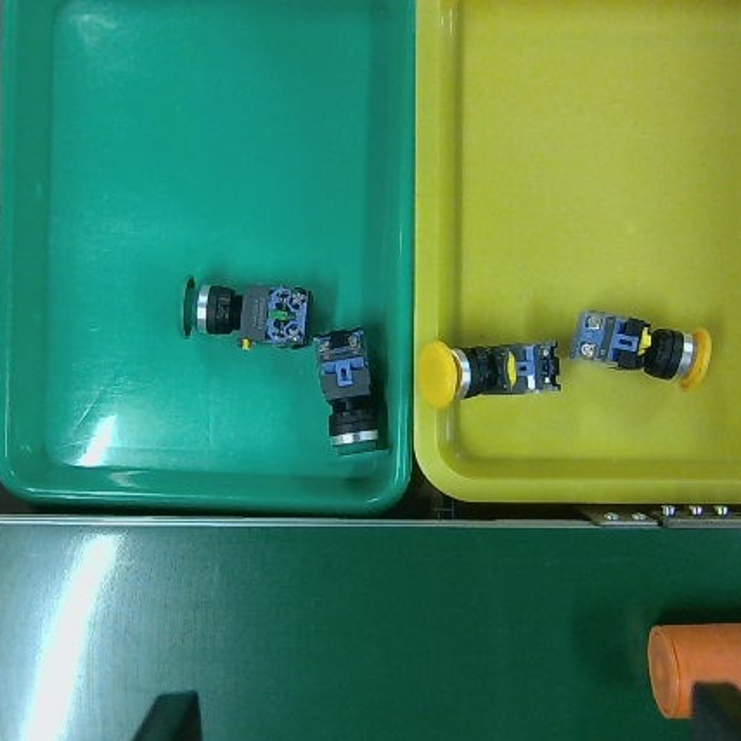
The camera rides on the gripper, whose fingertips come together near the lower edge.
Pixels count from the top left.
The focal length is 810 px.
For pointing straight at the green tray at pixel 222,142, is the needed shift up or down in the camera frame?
up
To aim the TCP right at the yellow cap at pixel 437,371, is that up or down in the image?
up
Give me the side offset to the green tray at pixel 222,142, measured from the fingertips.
left 111 millimetres
